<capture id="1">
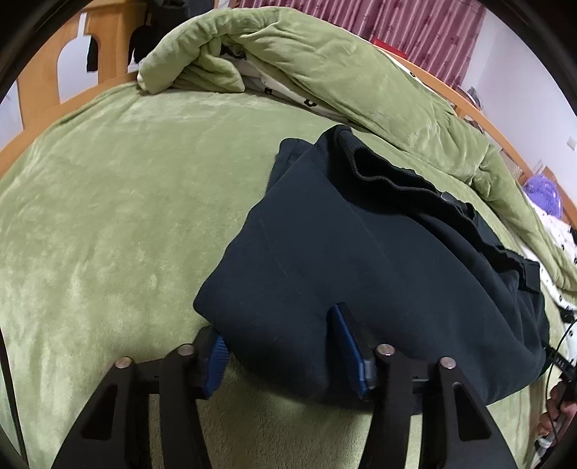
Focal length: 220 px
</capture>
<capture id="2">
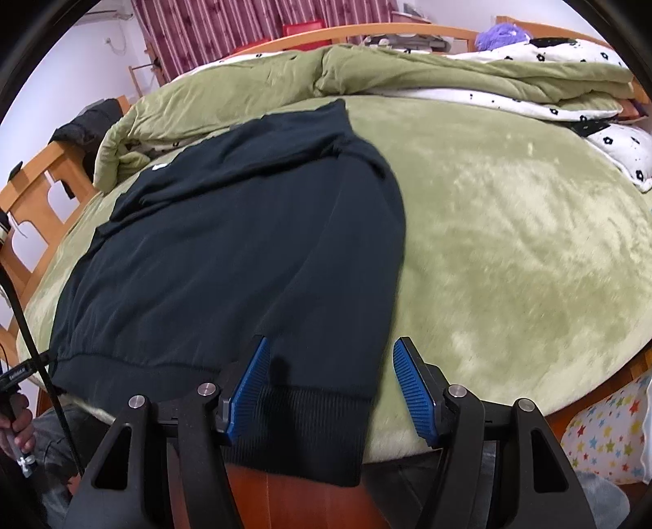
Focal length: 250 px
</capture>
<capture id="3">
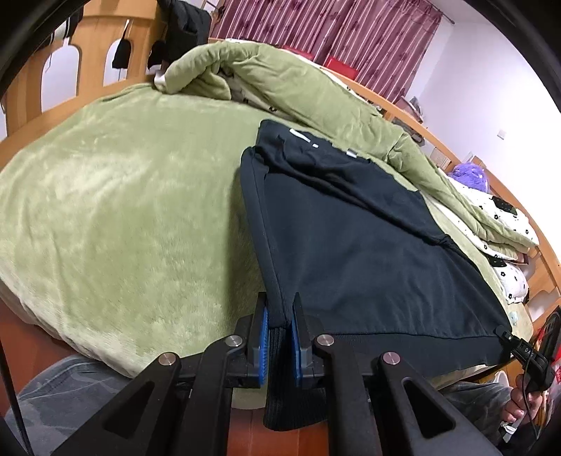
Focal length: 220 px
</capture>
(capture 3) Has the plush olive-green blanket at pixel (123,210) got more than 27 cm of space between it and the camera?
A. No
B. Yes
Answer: A
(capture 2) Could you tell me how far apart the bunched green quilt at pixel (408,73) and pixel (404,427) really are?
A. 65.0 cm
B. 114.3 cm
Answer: A
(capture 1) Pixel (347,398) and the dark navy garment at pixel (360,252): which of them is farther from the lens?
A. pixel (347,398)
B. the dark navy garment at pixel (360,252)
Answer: B
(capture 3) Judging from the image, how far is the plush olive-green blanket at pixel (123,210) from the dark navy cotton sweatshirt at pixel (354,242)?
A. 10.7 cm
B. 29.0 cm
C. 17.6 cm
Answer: B
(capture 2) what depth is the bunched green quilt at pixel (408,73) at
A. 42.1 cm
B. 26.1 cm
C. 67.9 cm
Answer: A
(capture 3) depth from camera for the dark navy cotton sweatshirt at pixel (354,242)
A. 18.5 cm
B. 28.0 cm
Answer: B
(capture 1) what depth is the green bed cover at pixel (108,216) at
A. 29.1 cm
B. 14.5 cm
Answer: B
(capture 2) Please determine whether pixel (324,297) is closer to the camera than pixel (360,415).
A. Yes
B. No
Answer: B
